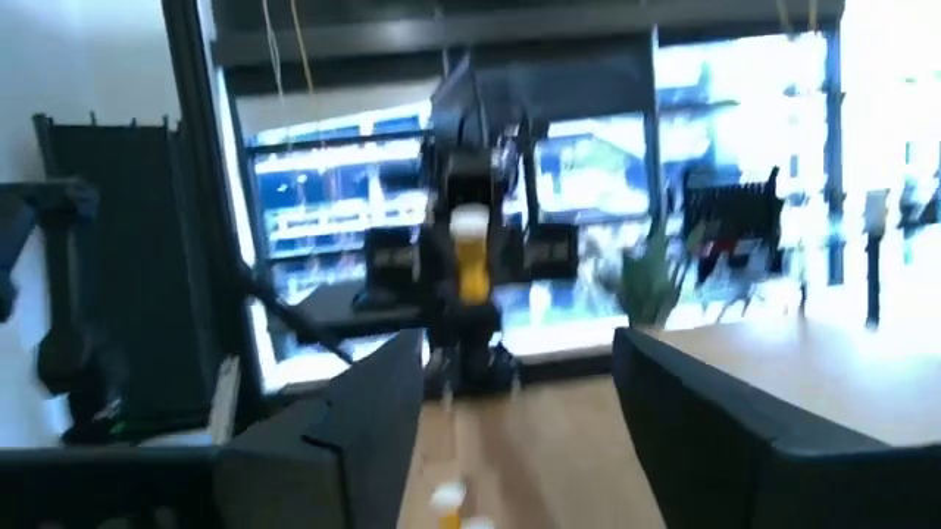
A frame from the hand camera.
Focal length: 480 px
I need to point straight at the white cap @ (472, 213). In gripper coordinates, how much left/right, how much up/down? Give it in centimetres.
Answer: left: 1.9; down: 5.0
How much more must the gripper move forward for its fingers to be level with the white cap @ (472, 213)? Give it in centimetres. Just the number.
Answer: 32.1
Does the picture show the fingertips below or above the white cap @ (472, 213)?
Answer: below
